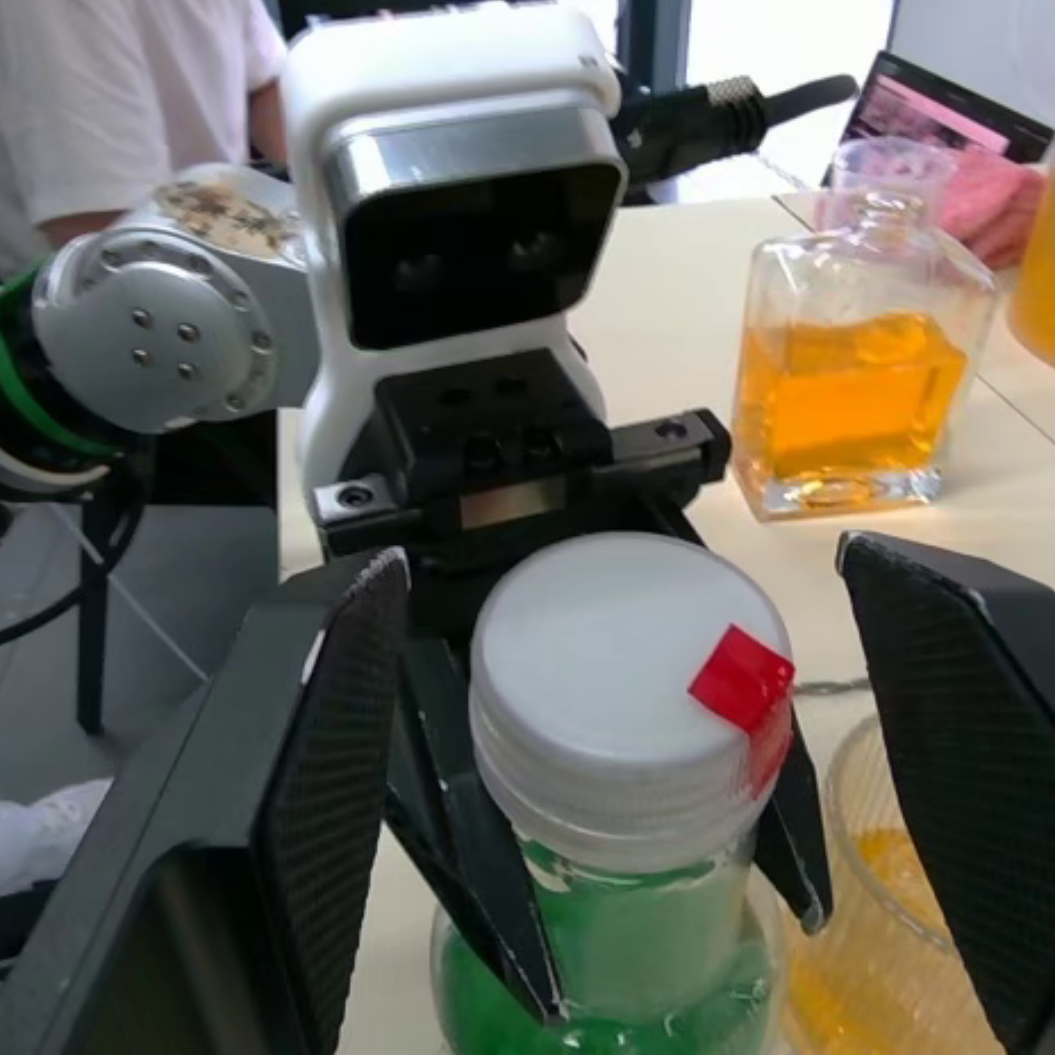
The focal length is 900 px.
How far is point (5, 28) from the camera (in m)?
0.749
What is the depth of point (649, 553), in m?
0.122
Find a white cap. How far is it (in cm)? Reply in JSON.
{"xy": [603, 760], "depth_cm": 9.5}
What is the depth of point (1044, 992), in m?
0.066
